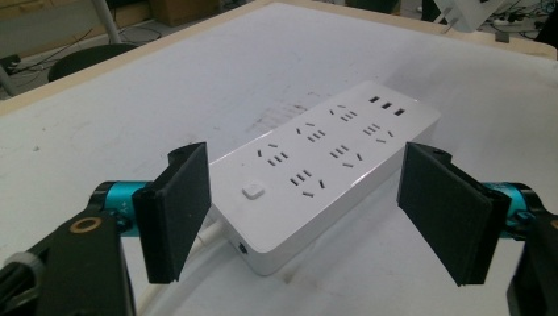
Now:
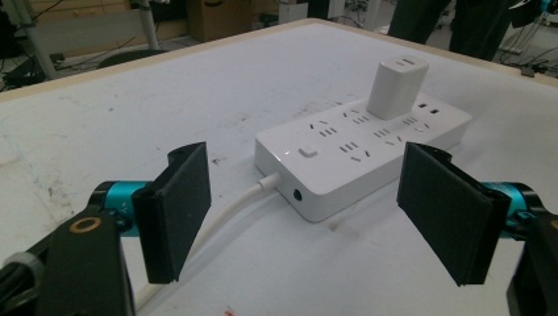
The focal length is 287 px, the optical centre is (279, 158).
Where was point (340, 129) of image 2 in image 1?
[291, 153]
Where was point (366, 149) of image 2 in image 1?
[321, 178]
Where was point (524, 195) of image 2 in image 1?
on the gripper
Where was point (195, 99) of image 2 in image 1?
[136, 122]
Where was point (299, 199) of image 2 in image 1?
[245, 253]
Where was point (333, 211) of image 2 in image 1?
[287, 258]
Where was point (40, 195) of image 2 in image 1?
out of view
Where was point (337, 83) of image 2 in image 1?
[297, 80]
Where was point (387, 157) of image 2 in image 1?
[345, 186]
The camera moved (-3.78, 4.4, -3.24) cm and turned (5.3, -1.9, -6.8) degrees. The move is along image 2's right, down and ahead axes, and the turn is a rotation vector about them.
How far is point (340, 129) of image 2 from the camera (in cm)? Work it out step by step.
Same point in image 1: (291, 153)
Lens distortion: small
Without the rotation = (291, 153) rotated by (-5.3, 1.9, 6.8) degrees = (300, 182)
Parallax in y = 182 - 129 = 53 px
Pixels from centre = 182 - 158 = 24 px
Depth = (focal length × move down - pixels from centre × move ahead) / parallax = (287 × 4.4 - 24 × (-3.24)) / 53 = (1262.8 - (-77.76)) / 53 = 1340.56 / 53 = 25.3 cm
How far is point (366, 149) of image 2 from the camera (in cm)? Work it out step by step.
Same point in image 1: (321, 178)
Lens distortion: small
Without the rotation = (321, 178) rotated by (-5.3, 1.9, 6.8) degrees = (327, 211)
Parallax in y = 211 - 149 = 62 px
Pixels from centre = 211 - 158 = 53 px
Depth = (focal length × move down - pixels from centre × move ahead) / parallax = (287 × 4.4 - 53 × (-3.24)) / 62 = (1262.8 - (-171.72)) / 62 = 1434.52 / 62 = 23.1 cm
